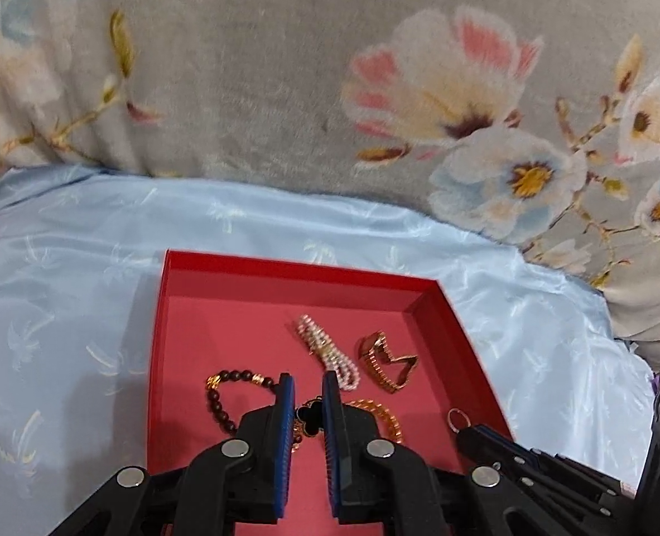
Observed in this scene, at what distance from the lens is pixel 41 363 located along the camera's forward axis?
168 millimetres

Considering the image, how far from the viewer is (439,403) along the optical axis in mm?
272

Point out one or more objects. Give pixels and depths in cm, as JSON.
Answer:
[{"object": "black clover charm", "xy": [310, 414], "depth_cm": 11.7}, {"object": "grey floral blanket", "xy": [307, 71], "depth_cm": 28.1}, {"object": "red tray", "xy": [463, 355], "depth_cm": 27.1}]

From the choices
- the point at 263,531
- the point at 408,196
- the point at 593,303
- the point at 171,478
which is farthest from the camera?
the point at 593,303

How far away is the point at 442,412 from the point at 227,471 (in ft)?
0.814

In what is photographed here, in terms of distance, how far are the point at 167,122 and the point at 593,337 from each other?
2.299 ft

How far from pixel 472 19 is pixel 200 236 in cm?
32.7

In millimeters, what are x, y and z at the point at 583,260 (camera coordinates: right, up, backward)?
(454, 22, -491)

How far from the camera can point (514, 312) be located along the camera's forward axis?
37.7 centimetres

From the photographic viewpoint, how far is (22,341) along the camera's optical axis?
0.168 metres

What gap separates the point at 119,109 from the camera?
0.903ft

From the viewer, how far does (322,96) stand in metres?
0.304

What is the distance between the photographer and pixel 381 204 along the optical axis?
1.323 feet

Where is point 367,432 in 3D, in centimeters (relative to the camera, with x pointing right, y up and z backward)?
(1.1, -4.3, -8.3)

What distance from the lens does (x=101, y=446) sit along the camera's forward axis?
0.152m

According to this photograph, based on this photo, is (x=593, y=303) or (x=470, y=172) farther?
(x=593, y=303)

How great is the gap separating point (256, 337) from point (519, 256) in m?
0.433
